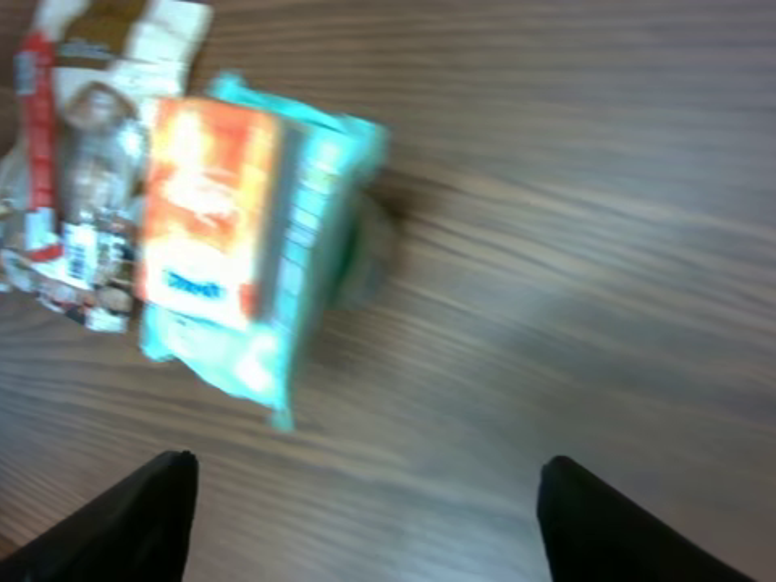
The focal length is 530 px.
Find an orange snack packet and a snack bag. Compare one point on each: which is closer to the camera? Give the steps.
Orange snack packet: at (210, 185), depth ~ 18.3 cm
Snack bag: at (104, 59), depth ~ 34.6 cm
Compare the depths: 18.3 < 34.6
Closer to the camera: orange snack packet
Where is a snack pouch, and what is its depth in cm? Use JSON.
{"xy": [243, 356], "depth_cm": 21.3}
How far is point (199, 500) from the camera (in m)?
0.345
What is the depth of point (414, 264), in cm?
29.2
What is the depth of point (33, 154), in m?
0.352
